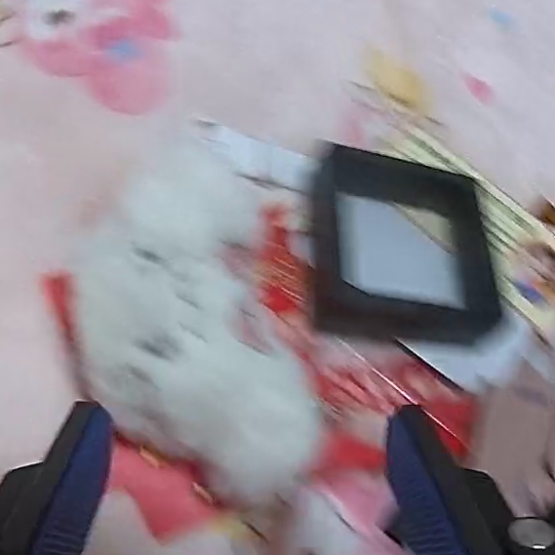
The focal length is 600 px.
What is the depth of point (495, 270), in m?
0.207
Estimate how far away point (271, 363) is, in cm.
15.6
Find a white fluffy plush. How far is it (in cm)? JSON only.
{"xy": [173, 364], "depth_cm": 14.5}
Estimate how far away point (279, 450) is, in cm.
14.9
